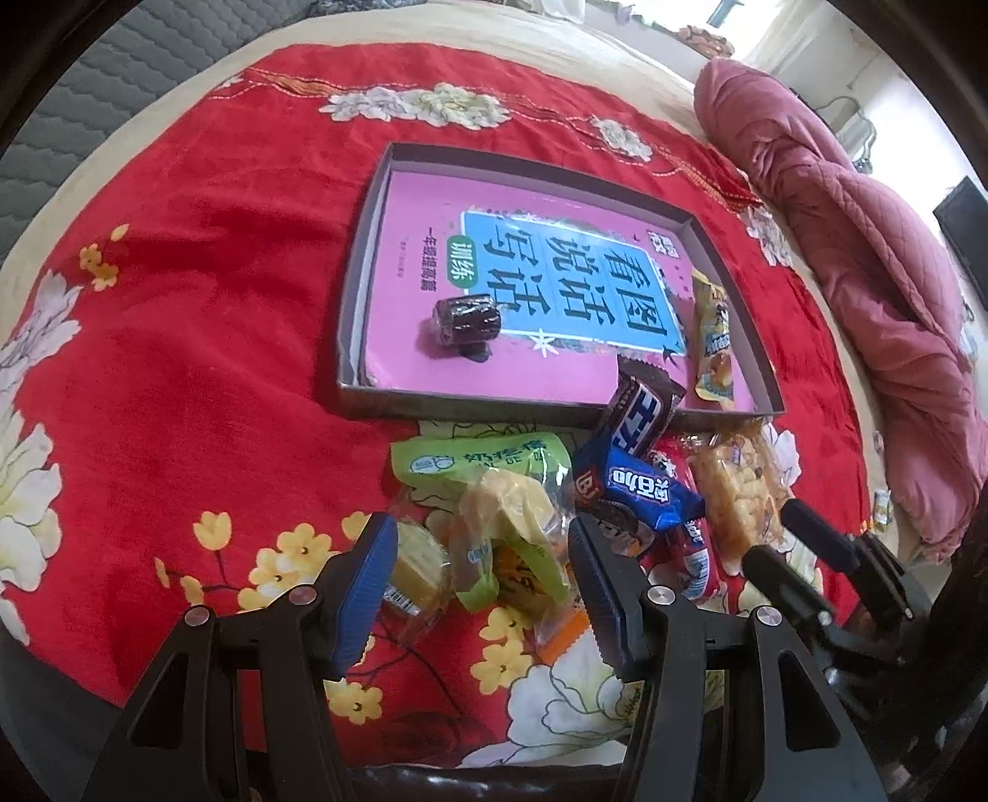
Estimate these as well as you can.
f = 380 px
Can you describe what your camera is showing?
My gripper is over a red floral cloth with a pile of wrapped snacks in front of a shallow box, which holds a pink and blue printed sheet and a couple of small wrapped items.
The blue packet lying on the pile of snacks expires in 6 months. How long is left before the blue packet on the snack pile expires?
6 months
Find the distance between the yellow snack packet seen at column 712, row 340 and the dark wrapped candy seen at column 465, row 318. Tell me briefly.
Somewhere around 17.8 cm.
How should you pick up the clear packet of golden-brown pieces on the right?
Grip it gently by the edge of its wrapper so the pieces inside don't get crushed.
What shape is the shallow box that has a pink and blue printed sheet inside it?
Rectangular
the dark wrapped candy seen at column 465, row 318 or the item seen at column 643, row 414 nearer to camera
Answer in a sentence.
The item seen at column 643, row 414 is closer to the camera.
